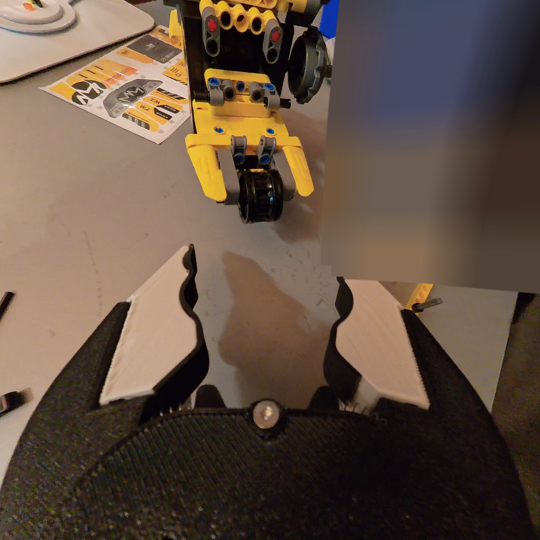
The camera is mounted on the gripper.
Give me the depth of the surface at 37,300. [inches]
Roughly 6 in from the viewpoint.
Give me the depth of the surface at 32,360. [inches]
Roughly 5 in from the viewpoint.
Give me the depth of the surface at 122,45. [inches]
Roughly 11 in from the viewpoint.
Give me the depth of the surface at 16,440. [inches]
Roughly 5 in from the viewpoint.
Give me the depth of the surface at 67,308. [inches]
Roughly 6 in from the viewpoint.
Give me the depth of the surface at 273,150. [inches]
Roughly 5 in from the viewpoint.
